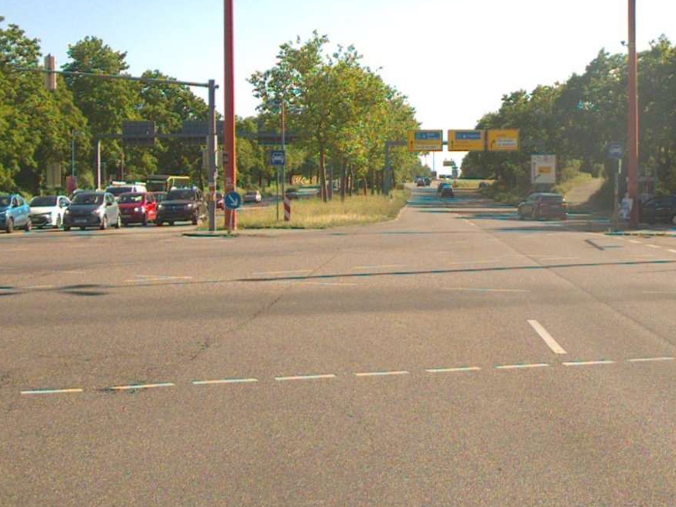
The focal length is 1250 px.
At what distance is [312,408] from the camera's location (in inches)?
364

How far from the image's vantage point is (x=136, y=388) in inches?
408

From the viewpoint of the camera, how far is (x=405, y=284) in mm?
20658

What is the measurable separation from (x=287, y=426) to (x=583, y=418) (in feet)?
6.76

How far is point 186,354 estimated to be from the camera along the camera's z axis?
1227cm

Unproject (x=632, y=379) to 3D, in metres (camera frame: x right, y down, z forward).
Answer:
(2.54, 1.04, 10.74)

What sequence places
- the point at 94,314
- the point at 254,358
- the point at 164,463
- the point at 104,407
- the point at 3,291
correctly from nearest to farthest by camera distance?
the point at 164,463 < the point at 104,407 < the point at 254,358 < the point at 94,314 < the point at 3,291

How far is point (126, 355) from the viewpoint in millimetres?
12364

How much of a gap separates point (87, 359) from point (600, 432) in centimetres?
552

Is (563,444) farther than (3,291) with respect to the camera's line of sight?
No

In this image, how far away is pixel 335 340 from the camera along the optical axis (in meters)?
13.2

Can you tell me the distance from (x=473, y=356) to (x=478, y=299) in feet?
19.5

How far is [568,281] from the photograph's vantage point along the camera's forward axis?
849 inches

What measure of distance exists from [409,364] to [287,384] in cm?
148

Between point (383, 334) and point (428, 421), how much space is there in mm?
5081

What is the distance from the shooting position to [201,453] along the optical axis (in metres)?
7.79

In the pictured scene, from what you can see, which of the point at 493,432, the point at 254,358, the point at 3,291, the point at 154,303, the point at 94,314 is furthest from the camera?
the point at 3,291

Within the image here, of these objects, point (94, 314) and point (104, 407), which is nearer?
point (104, 407)

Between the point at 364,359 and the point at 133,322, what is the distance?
13.6 feet

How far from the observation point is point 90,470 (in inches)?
289

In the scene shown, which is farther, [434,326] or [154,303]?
[154,303]

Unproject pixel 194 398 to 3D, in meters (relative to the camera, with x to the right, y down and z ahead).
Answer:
(-1.10, 1.06, 9.77)

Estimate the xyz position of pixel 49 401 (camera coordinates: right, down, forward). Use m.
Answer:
(-2.18, 1.06, 9.70)
